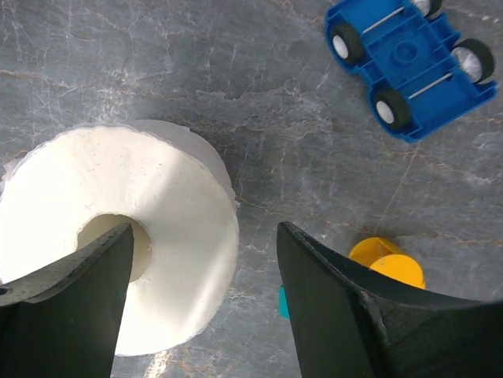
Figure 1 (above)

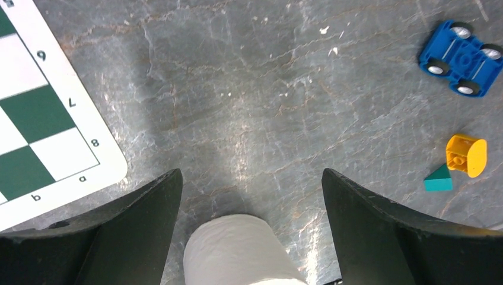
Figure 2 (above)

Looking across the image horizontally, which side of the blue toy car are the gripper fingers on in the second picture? Left
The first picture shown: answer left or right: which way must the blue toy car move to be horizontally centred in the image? Left
